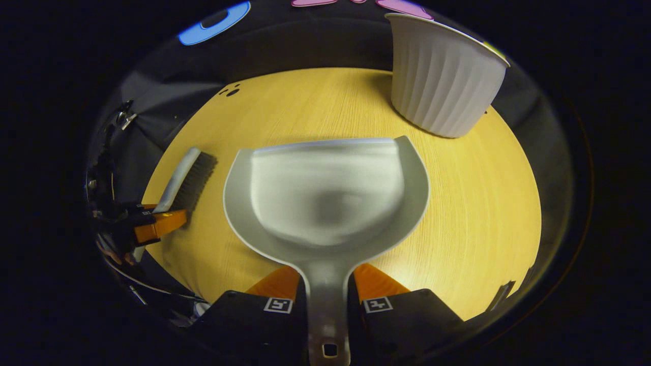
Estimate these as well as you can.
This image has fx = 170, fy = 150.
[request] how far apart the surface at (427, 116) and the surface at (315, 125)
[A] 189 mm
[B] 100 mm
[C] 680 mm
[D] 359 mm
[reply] A
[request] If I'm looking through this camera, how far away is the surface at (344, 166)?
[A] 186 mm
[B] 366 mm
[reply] A
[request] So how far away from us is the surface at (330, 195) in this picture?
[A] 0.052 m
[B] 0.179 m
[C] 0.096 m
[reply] B
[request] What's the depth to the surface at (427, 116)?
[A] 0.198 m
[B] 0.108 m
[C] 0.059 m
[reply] A
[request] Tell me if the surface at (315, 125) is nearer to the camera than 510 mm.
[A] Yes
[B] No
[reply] A
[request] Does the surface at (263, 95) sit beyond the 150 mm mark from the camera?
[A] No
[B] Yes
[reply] B
